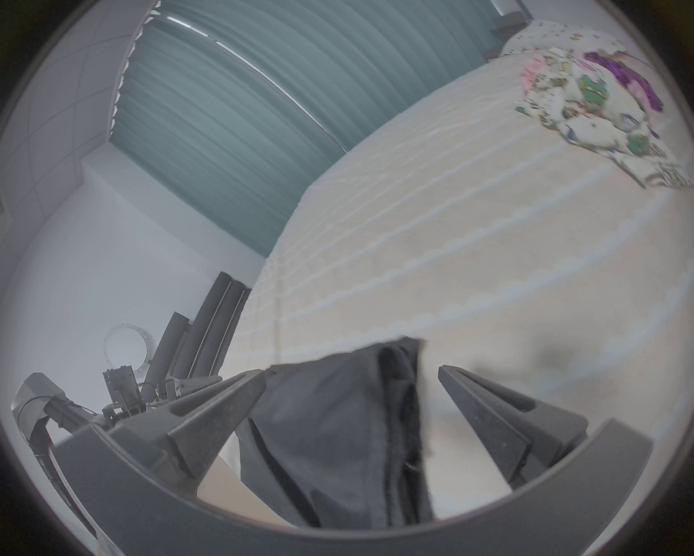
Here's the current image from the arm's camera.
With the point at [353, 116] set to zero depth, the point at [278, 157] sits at 29.2 cm.
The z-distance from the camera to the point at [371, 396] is 14.6 cm.
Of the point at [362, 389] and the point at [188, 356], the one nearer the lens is the point at [362, 389].
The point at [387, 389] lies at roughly 14.4 cm from the camera.
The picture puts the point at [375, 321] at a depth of 21.6 cm.
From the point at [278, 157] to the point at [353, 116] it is 72.0 cm.
